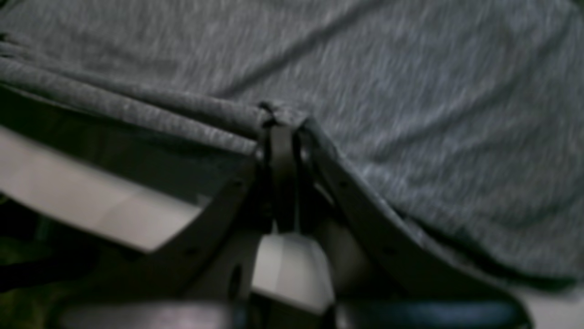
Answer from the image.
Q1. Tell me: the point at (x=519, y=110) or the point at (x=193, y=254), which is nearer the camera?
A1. the point at (x=193, y=254)

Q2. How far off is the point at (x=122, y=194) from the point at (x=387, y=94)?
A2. 20.2 cm

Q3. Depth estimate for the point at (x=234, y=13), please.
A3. 19.6 cm

